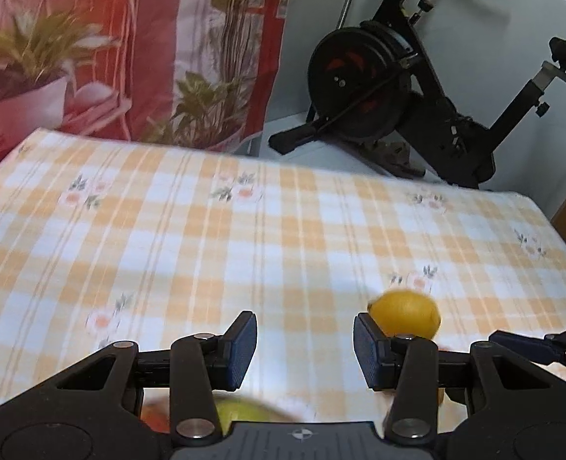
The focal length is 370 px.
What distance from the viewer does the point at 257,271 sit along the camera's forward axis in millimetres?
358

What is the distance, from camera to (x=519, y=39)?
3.328ft

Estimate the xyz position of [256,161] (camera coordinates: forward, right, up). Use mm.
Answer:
(507, -37, 96)

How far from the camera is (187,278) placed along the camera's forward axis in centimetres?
33.6

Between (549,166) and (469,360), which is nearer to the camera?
(469,360)

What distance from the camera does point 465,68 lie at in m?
1.22

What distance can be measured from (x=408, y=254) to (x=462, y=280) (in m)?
0.07

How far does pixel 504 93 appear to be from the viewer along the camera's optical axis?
3.756 feet

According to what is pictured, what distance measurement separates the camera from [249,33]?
0.82 meters

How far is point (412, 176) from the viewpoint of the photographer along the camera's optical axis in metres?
1.48

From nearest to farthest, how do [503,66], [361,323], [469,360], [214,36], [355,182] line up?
[469,360] → [361,323] → [355,182] → [214,36] → [503,66]

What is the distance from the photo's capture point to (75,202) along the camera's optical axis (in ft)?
1.24

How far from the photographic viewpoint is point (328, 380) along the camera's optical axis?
284mm

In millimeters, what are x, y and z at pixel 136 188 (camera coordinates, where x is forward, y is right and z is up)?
(414, -176, 49)

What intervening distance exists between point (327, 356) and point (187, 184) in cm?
26.2

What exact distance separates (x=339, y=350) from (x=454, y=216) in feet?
0.98

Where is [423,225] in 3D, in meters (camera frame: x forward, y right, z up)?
(0.458, 0.185, 0.006)

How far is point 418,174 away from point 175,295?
1.38 meters

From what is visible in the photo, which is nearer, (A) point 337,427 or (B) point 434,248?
(A) point 337,427

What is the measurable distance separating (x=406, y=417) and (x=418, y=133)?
4.382 feet

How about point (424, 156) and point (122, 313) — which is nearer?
point (122, 313)

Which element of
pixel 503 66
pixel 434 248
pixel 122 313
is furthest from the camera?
pixel 503 66

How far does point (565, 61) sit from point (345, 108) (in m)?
0.87
